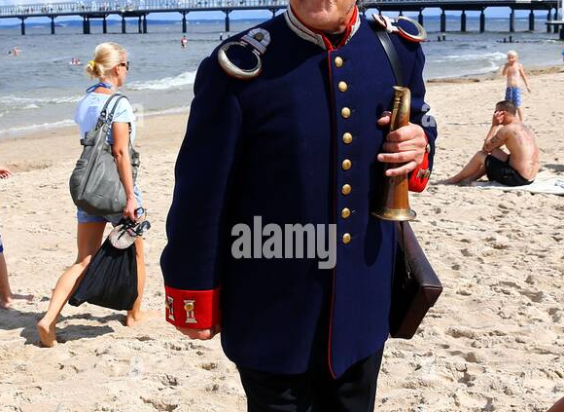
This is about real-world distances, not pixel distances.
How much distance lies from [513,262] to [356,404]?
15.0ft

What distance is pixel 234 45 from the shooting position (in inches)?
101

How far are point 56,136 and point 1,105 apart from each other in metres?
8.62

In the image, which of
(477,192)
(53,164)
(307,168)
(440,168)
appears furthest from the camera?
(53,164)

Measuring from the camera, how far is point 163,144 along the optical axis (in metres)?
16.3

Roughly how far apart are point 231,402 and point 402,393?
854mm

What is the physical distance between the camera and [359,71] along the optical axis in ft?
8.72

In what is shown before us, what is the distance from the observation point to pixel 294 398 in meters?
2.66

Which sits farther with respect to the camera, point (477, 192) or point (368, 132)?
point (477, 192)

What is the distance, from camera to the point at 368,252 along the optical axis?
2.72 meters

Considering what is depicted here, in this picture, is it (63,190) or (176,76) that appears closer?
(63,190)

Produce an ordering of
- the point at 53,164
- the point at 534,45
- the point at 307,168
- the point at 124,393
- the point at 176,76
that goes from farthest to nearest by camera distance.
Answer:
1. the point at 534,45
2. the point at 176,76
3. the point at 53,164
4. the point at 124,393
5. the point at 307,168

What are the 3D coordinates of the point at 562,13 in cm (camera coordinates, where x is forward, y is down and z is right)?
(7044, -1419, 2080)

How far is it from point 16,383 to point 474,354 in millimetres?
2517

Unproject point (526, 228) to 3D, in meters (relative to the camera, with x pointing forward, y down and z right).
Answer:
(8.27, 0.20, 2.17)

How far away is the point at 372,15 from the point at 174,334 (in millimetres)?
3374

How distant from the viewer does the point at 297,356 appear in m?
2.60

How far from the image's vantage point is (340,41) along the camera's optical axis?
2684 millimetres

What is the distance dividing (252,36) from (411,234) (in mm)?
828

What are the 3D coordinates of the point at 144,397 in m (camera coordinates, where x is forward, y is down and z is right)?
(4.66, 0.97, -0.70)

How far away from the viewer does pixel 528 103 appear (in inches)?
815

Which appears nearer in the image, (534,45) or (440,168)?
(440,168)

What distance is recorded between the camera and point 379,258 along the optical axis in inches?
109
